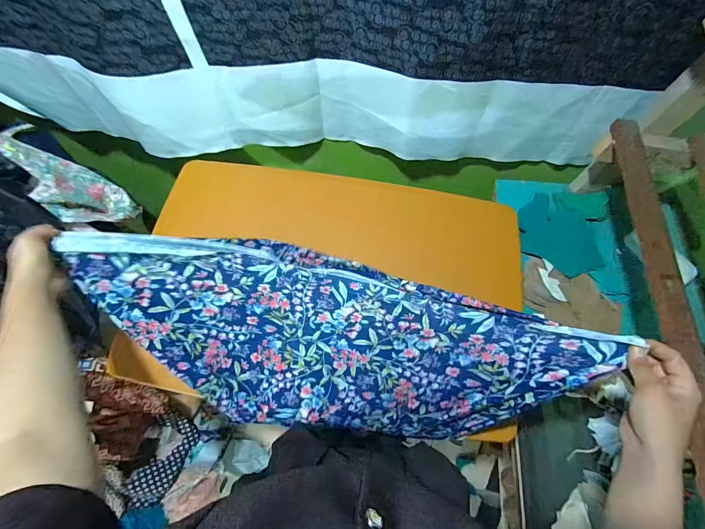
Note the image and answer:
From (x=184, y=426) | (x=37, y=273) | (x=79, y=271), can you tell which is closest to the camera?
(x=37, y=273)

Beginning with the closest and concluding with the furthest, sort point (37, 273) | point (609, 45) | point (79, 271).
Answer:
point (37, 273) < point (79, 271) < point (609, 45)

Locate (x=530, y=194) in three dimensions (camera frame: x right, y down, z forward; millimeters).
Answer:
(452, -178, 848)

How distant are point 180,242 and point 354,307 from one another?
0.308 meters

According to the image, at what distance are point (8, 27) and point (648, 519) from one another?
1.242 m

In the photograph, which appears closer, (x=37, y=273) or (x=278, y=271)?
(x=37, y=273)

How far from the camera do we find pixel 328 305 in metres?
0.548

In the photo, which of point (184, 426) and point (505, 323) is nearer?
point (505, 323)

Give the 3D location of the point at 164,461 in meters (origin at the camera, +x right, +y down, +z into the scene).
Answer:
(-0.596, 0.624, 1.059)

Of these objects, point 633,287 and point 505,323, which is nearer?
point 505,323

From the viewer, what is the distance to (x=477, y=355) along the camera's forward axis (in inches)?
18.52

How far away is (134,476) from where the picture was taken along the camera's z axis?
3.324 ft

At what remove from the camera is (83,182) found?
2.613ft

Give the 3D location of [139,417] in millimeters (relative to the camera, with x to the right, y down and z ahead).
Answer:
(-567, 408, 887)

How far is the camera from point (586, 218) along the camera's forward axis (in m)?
0.799

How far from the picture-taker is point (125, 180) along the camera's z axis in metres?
1.107

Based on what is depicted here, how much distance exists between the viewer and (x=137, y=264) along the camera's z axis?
50.0 cm

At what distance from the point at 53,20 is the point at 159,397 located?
2.788 ft

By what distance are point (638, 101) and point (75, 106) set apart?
128.8cm

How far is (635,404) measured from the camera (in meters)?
0.347

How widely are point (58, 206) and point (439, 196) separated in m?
0.786

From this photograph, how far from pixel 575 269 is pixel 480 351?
0.487 meters

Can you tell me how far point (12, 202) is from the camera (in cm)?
62.3
